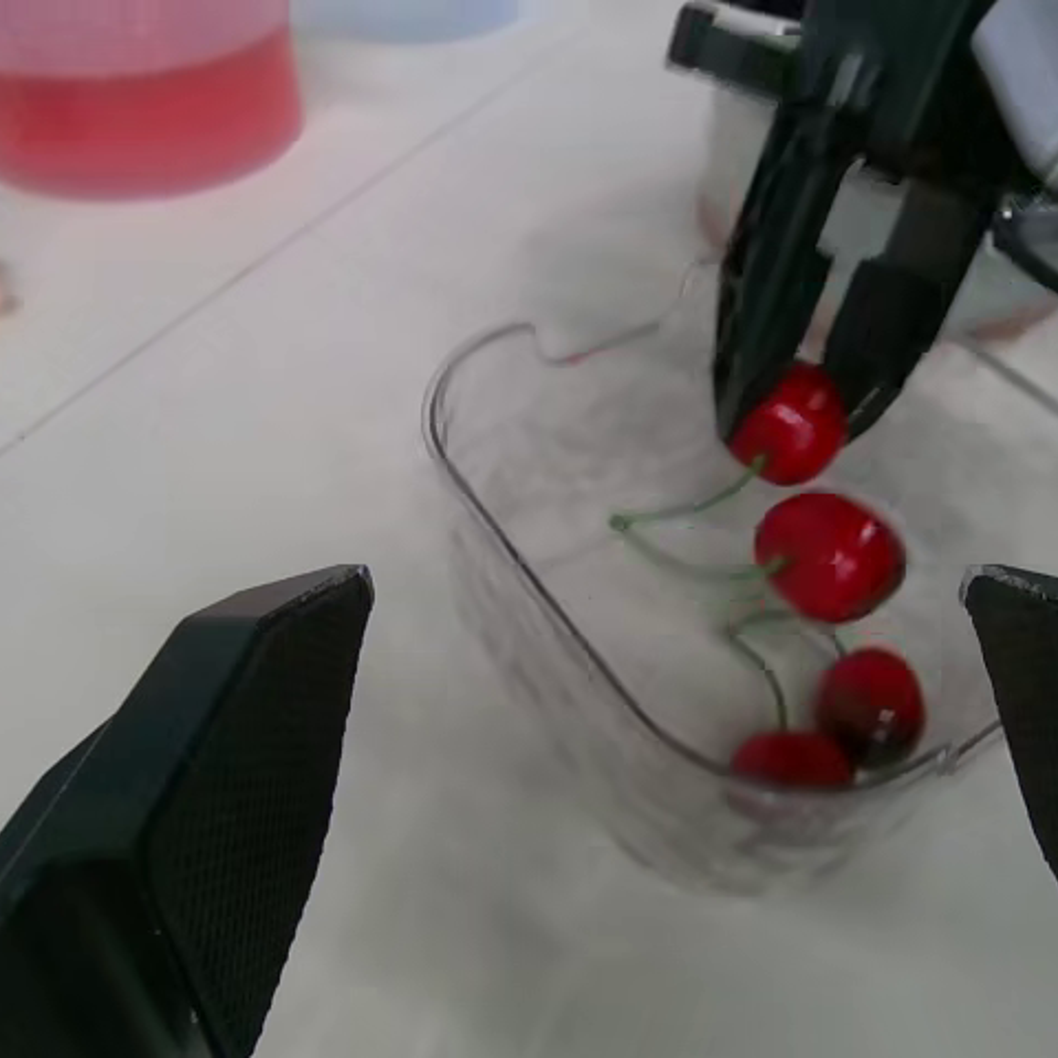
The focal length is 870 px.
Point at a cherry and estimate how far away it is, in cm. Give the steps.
Pixel: (836, 560)
Opposite edges: (780, 505), (879, 605)
Size in the image = √((879 − 780)² + (605 − 505)²) = 141 px
Real size ≈ 3.1 cm
Distance = focal length × real size / size in the image = 870 × 3.1 / 141 = 19.1 cm
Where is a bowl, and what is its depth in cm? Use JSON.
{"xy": [649, 662], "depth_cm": 24.9}
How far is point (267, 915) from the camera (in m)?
0.071
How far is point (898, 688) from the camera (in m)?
0.215
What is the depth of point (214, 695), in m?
0.065
